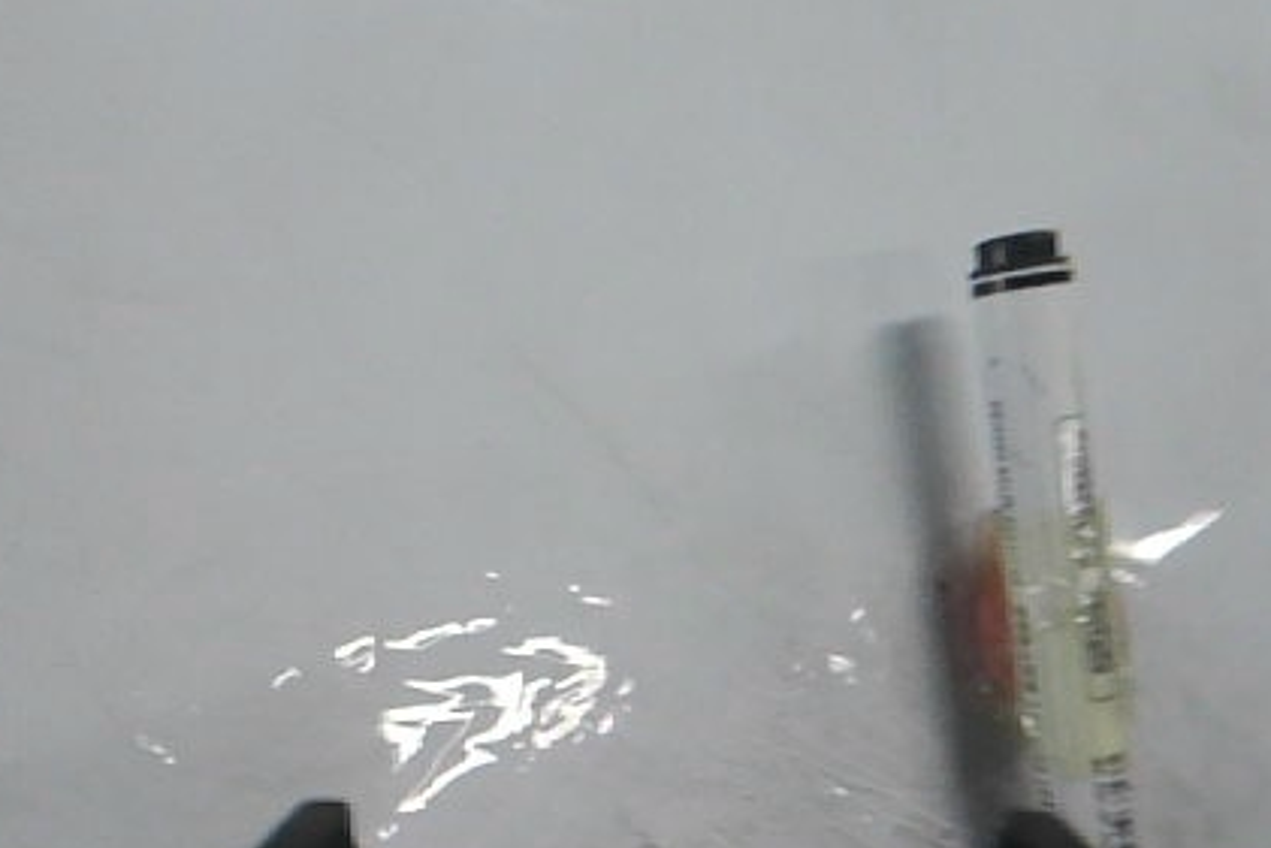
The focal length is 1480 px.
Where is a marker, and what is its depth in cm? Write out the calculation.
Location: (1064, 689)
Endpoints: (1000, 560), (1105, 552)
Size in pixels = √((1105 - 1000)² + (560 - 552)²) = 105 px
Real size ≈ 1.6 cm
Depth = focal length × real size / size in pixels = 1480 × 1.6 / 105 = 22.6 cm
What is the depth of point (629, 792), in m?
0.223
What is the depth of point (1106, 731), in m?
0.235
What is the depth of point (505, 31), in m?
0.219
